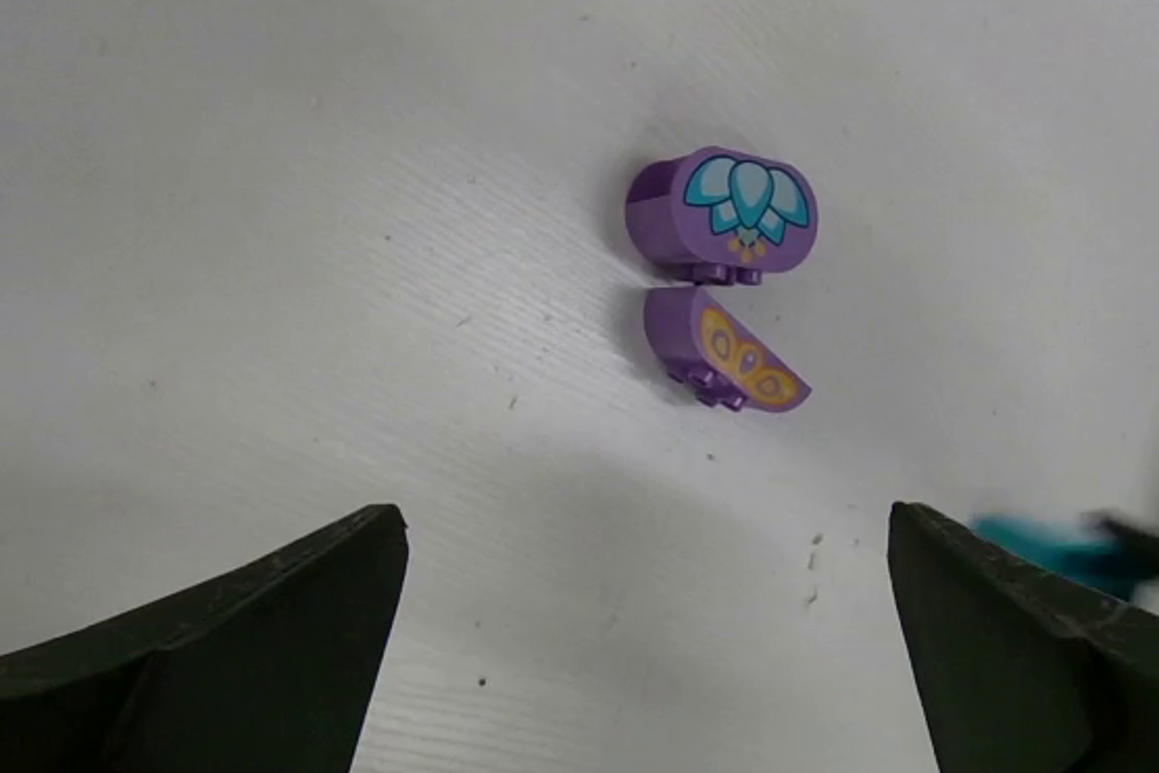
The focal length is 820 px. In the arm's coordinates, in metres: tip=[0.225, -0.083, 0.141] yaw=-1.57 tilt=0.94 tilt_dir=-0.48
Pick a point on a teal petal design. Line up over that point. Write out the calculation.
Teal petal design: pixel (753, 186)
Where the gripper would land: (433, 450)
Error right in the picture ≈ 0.102 m
Error up in the picture ≈ 0.087 m
Picture right, in the arm's axes = (cos(yaw), sin(yaw)) = (cos(-1.57), sin(-1.57)) = (0.001, -1.000)
Picture up, in the arm's axes = (-sin(yaw), cos(yaw)) = (1.000, 0.001)
Move = error right · picture right + error up · picture up = 0.102 · (0.001, -1.000) + 0.087 · (1.000, 0.001) = (0.087, -0.102) m
Target = tip + move = (0.225, -0.083) + (0.087, -0.102) = (0.312, -0.185) m
Length of the move = √(0.087² + (-0.102)²) = 0.134 m
Lined up before moving (within 0.02 m)? 0.134 ≥ 0.02, so no
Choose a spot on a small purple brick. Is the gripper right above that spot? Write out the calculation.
Small purple brick: pixel (701, 342)
Where the gripper would land: (433, 450)
Error right in the picture ≈ 0.082 m
Error up in the picture ≈ 0.034 m
Picture right, in the arm's axes = (cos(yaw), sin(yaw)) = (cos(-1.57), sin(-1.57)) = (0.001, -1.000)
Picture up, in the arm's axes = (-sin(yaw), cos(yaw)) = (1.000, 0.001)
Move = error right · picture right + error up · picture up = 0.082 · (0.001, -1.000) + 0.034 · (1.000, 0.001) = (0.034, -0.082) m
Target = tip + move = (0.225, -0.083) + (0.034, -0.082) = (0.259, -0.165) m
Length of the move = √(0.034² + (-0.082)²) = 0.089 m
Lined up (within 0.02 m)? 0.089 ≥ 0.02, so no
